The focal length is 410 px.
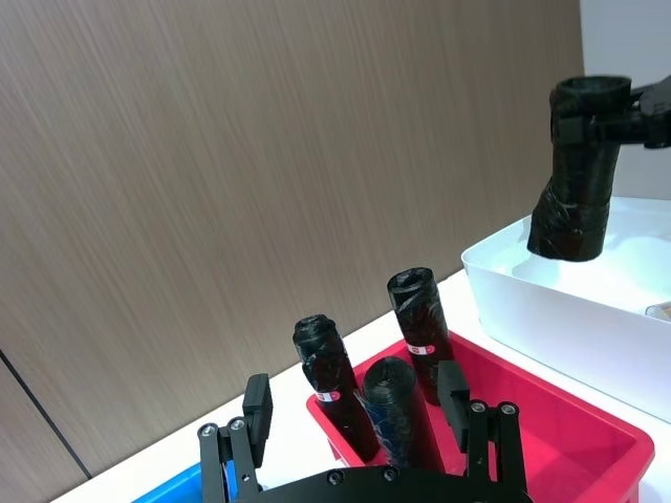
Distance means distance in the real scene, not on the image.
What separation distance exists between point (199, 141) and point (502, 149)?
0.516m

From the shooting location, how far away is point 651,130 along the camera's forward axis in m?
0.271

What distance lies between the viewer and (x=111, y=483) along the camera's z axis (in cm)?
48.9

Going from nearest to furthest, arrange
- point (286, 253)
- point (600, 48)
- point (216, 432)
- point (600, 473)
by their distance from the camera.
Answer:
point (216, 432), point (600, 473), point (286, 253), point (600, 48)

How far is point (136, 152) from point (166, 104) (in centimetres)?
6.5

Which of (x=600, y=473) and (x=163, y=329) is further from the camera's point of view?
(x=163, y=329)

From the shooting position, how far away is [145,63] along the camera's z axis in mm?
456

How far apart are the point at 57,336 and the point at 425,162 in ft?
1.801

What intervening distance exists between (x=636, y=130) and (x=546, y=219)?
4.44 inches

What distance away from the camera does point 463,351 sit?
16.95 inches

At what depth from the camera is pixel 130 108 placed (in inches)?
18.00

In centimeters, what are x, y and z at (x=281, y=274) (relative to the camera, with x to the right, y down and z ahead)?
(-7.8, 3.9, 57.7)

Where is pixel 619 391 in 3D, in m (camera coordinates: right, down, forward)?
(0.267, 0.138, 0.388)

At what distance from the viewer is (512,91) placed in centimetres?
71.4

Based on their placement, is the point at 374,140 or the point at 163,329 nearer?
the point at 163,329

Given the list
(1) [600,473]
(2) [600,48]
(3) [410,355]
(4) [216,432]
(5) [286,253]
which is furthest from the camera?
(2) [600,48]

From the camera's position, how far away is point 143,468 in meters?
0.497

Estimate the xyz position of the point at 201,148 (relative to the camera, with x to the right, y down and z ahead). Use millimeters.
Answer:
(-164, -119, 499)

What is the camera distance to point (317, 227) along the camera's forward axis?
590 mm

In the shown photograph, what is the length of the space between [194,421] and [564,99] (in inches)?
22.13

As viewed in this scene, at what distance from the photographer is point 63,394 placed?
1.559 feet

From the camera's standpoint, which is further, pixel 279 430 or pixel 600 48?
pixel 600 48

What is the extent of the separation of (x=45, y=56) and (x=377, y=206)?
0.439 m
